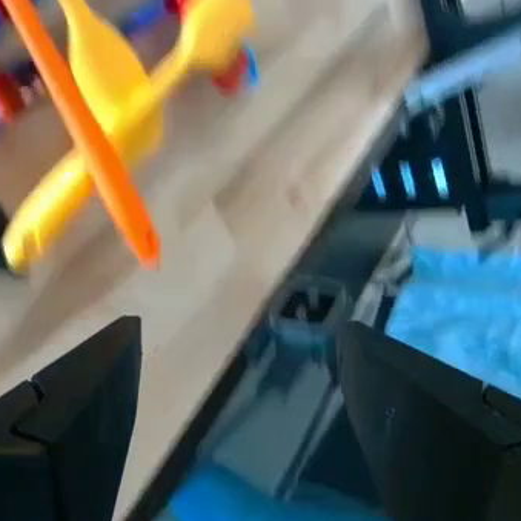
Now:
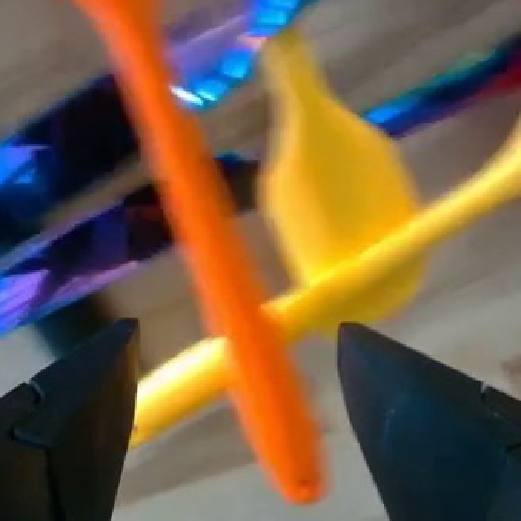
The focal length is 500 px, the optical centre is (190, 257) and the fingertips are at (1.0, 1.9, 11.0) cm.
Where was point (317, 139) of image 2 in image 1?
[89, 33]
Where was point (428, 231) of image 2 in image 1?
[158, 86]
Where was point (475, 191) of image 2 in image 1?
[174, 64]
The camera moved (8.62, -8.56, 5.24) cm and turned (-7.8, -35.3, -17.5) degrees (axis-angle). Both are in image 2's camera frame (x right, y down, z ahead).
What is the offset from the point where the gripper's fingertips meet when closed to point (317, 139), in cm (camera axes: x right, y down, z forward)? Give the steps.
Match in image 1: (89, 33)
Lens distortion: small
Corrected for the turn = (89, 33) rotated by (7.8, 35.3, 17.5) degrees = (517, -61)
Disparity in x = 517 − 317 = 200 px
Pixels from centre = 517 − 190 = 327 px
Depth = (focal length × move right − pixels from centre × move ahead) ÷ disparity = (500 × 8.62 − 327 × 5.24) ÷ 200 = (4310 − 1713.48) ÷ 200 = 2596.52 ÷ 200 = 13.0 cm
Right of the camera = (x − centre x) × depth ÷ focal length = (317 − 190) × 13.0 ÷ 500 = 3.3 cm
Down from the camera = (y − centre y) × depth ÷ focal length = (139 − 257) × 13.0 ÷ 500 = -3.1 cm
Offset = (right, down, depth) − fingertips = (3.3, -3.1, 13.0) − (1.0, 1.9, 11.0) = (2.3, -5.0, 2.0) cm
Is that point where the fingertips would close? no
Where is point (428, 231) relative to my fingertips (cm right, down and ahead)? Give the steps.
Match in image 1: (158, 86)
Lens distortion: small
Corrected for the turn = (158, 86) rotated by (7.8, 35.3, 17.5) degrees = (592, 11)
Disparity in y = 11 − 231 = -220 px
Pixels from centre = 11 − 257 = -246 px
Depth = (focal length × move down − pixels from centre × move ahead) ÷ disparity = (500 × (-8.56) − (-246) × 5.24) ÷ (-220) = (-4280 − (-1289.04)) ÷ (-220) = -2990.96 ÷ (-220) = 13.6 cm
Right of the camera = (x − centre x) × depth ÷ focal length = (428 − 190) × 13.6 ÷ 500 = 6.5 cm
Down from the camera = (y − centre y) × depth ÷ focal length = (231 − 257) × 13.6 ÷ 500 = -0.7 cm
Offset = (right, down, depth) − fingertips = (6.5, -0.7, 13.6) − (1.0, 1.9, 11.0) = (5.5, -2.6, 2.6) cm
Is that point where the fingertips would close? no
